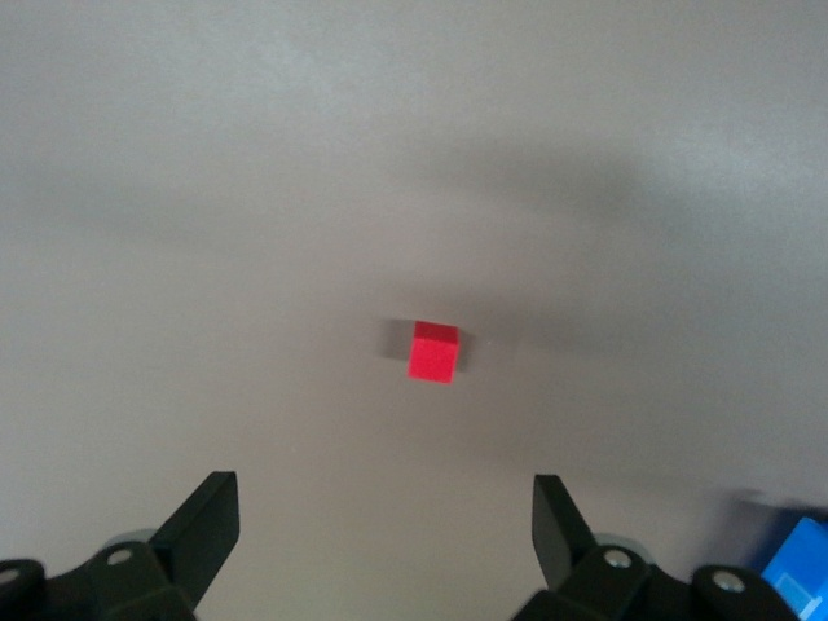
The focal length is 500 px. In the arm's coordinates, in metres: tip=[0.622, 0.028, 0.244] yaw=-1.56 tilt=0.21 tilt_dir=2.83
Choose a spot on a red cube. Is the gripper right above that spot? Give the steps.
Red cube: pixel (435, 348)
Going straight down, the gripper lands at: (425, 306)
Offset right in the image ≈ 0.009 m
Offset up in the image ≈ -0.024 m
Image right, in the arm's axes = (cos(yaw), sin(yaw)) = (cos(-1.56), sin(-1.56)) = (0.011, -1.000)
Image up, in the arm's axes = (-sin(yaw), cos(yaw)) = (1.000, 0.011)
Move = offset right × image right + offset up × image up = 0.009 × (0.011, -1.000) + (-0.024) × (1.000, 0.011) = (-0.024, -0.009) m
Goal = tip + move = (0.622, 0.028) + (-0.024, -0.009) = (0.598, 0.019) m
Distance to move = √((-0.024)² + (-0.009)²) = 0.026 m
Lined up (within 0.02 m)? 0.026 ≥ 0.02, so no
